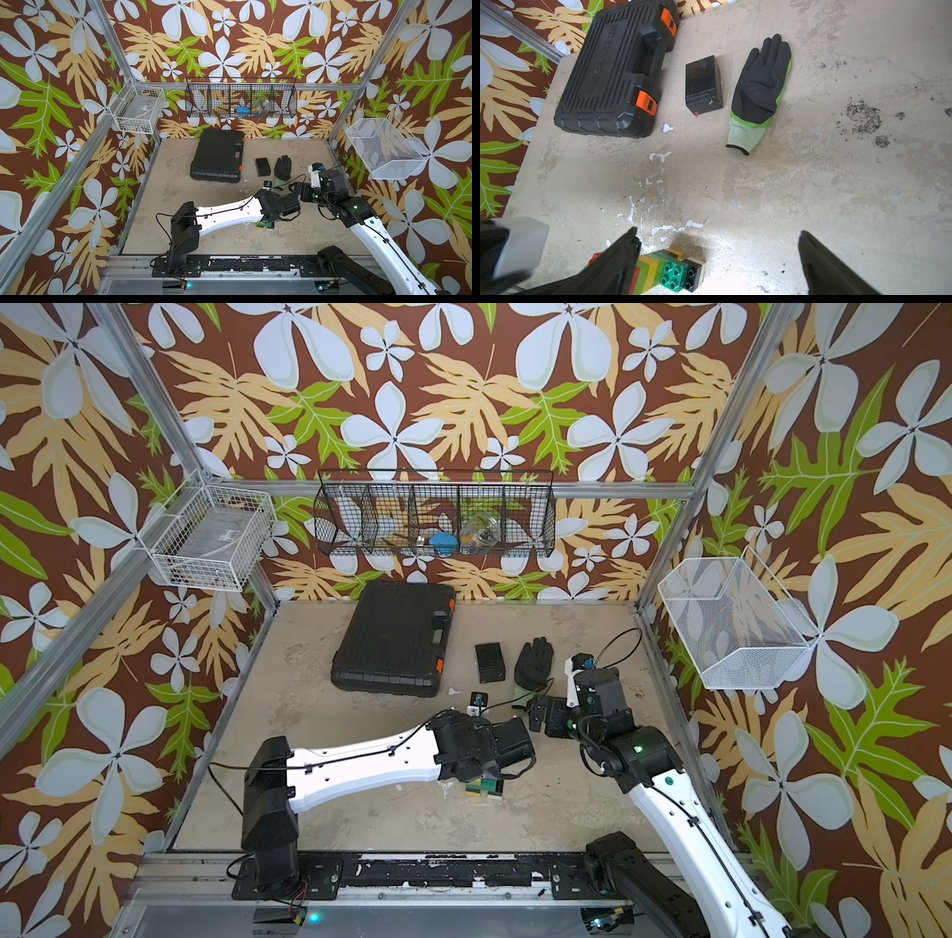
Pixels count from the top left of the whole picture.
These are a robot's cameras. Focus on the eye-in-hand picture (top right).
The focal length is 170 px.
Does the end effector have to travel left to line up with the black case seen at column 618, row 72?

yes

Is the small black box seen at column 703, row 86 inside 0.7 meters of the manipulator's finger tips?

yes

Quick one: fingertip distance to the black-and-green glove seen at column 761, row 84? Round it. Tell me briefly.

Approximately 0.31 meters.

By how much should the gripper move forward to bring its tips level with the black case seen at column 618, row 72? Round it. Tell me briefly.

Looks like 0.36 meters.

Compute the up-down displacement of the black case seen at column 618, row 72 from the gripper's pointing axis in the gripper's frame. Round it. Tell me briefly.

Around 0.06 meters up, I think.

